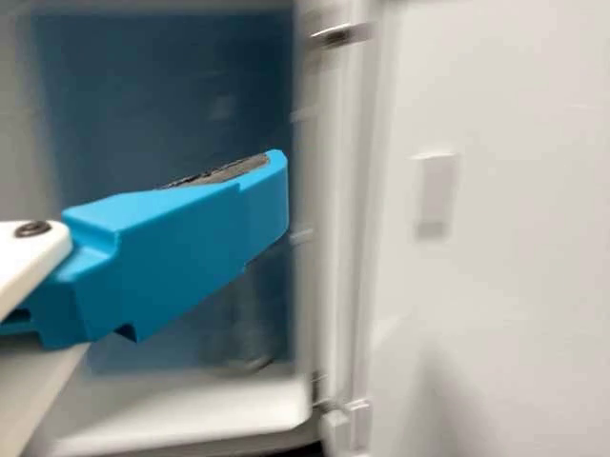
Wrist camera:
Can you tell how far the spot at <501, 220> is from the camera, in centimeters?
Approximately 17.4 cm
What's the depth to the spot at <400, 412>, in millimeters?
Approximately 249 mm
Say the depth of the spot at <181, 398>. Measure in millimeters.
Approximately 382 mm
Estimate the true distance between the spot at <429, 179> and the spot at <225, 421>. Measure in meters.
Approximately 0.272 m
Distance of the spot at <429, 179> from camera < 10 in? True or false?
True
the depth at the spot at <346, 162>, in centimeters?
Approximately 25.2 cm
